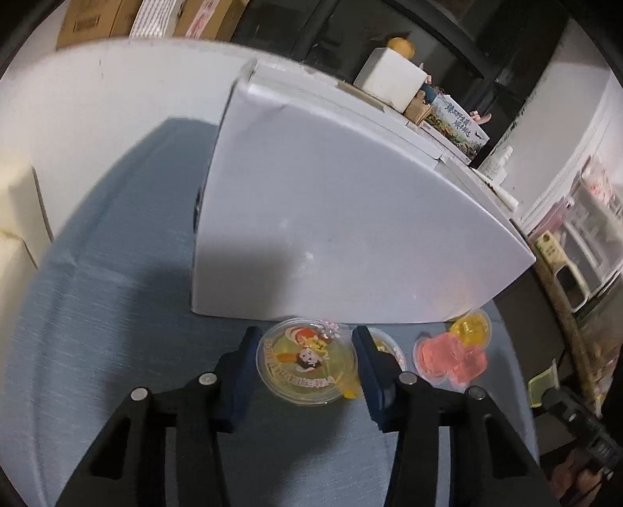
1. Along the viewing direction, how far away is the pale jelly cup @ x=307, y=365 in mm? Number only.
103
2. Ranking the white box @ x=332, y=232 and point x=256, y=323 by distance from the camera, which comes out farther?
point x=256, y=323
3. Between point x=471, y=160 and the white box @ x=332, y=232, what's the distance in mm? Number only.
940
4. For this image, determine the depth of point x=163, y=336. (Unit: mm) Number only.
107
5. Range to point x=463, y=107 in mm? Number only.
772
